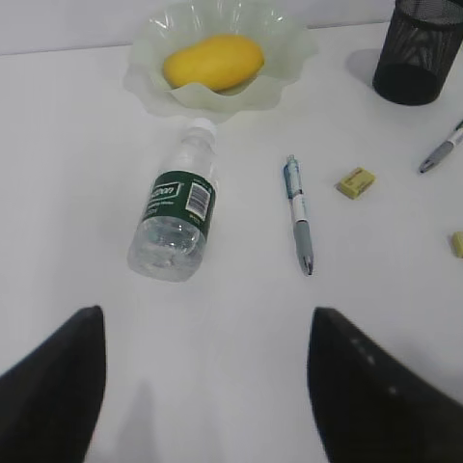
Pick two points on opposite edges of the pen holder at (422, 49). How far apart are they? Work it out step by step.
Real span ≈ 7.5 cm
Edges: (385, 38), (454, 59)
Span in the image = sqrt((454 - 385)^2 + (59 - 38)^2) = 72 px
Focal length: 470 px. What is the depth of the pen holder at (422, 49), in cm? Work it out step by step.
Distance = focal length * real span / span in the image = 470 * 7.5 / 72 = 49.0 cm
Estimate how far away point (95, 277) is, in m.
0.404
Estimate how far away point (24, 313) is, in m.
0.383
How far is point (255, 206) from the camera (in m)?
0.454
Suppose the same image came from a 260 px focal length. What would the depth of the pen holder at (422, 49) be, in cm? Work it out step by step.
Distance = focal length * real span / span in the image = 260 * 7.5 / 72 = 27.1 cm
